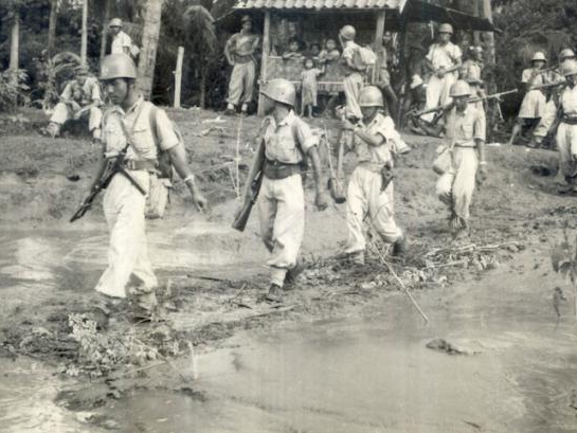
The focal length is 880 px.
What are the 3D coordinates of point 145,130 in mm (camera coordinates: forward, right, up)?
(6336, -1028, 617)

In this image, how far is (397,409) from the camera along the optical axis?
192 inches

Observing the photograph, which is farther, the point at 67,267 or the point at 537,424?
the point at 67,267

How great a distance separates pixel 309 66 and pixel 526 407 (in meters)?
10.9

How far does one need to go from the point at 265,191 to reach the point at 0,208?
450cm

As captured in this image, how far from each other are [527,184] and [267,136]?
279 inches

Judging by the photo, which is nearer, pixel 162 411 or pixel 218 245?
pixel 162 411

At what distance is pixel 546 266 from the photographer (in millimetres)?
8333

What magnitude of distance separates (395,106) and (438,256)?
25.1 ft

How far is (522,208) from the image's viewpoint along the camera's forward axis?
12160mm

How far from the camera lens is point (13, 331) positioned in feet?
20.3

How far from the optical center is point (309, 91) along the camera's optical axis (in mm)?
15050

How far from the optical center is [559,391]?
205 inches

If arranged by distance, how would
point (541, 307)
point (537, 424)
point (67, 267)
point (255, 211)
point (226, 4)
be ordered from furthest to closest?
point (226, 4) → point (255, 211) → point (67, 267) → point (541, 307) → point (537, 424)

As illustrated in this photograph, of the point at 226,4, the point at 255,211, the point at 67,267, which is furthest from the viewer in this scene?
the point at 226,4

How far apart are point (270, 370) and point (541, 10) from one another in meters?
15.6

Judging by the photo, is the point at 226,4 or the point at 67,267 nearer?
the point at 67,267

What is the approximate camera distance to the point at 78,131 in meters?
13.5

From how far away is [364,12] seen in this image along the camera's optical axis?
15.2m

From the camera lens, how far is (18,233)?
9910mm

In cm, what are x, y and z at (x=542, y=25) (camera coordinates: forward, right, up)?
(1875, 546, 410)

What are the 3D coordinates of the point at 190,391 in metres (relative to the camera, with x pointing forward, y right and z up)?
(5.15, -0.58, -1.02)

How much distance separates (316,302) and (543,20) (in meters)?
13.6
